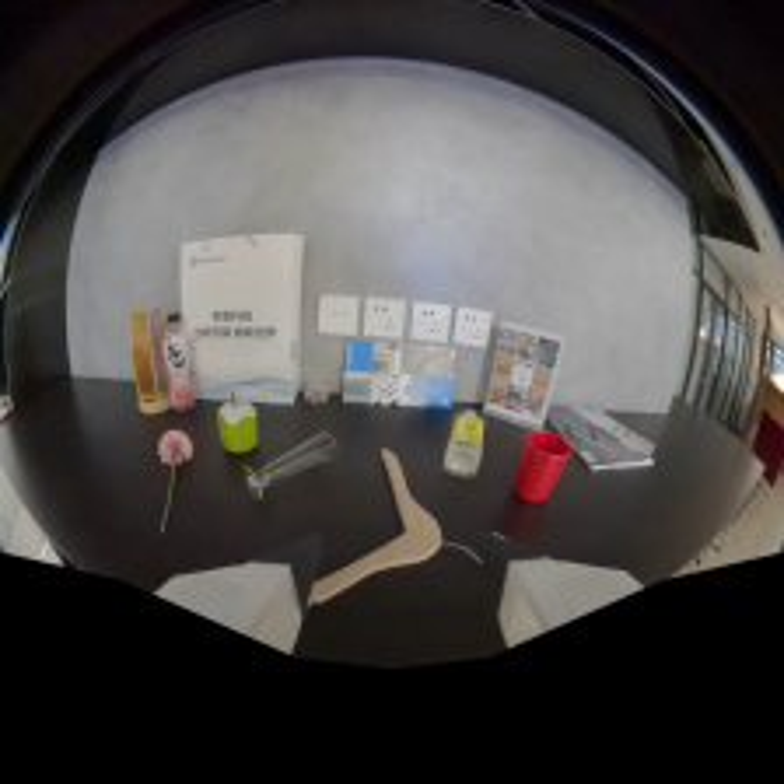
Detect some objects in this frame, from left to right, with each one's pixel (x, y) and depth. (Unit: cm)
- clear pink bottle: [176, 351], 49.1 cm
- pink flower: [176, 446], 38.6 cm
- blue and white booklet: [239, 295], 51.7 cm
- clear glass: [320, 449], 44.8 cm
- blue and white booklet: [376, 372], 67.1 cm
- wooden clothes hanger: [421, 537], 32.3 cm
- yellow labeled bottle: [463, 453], 43.4 cm
- framed picture sign: [526, 362], 62.3 cm
- red plastic cup: [544, 456], 36.8 cm
- gray magazine: [603, 442], 56.4 cm

